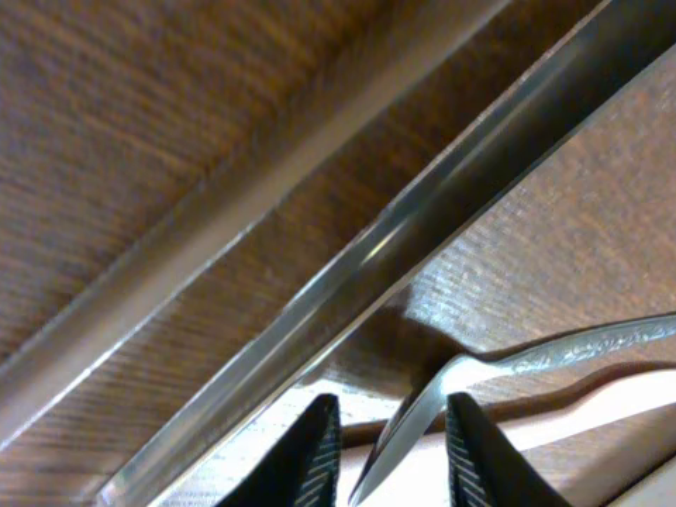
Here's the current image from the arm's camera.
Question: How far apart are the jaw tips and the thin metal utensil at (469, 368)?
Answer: Looks like 27 mm.

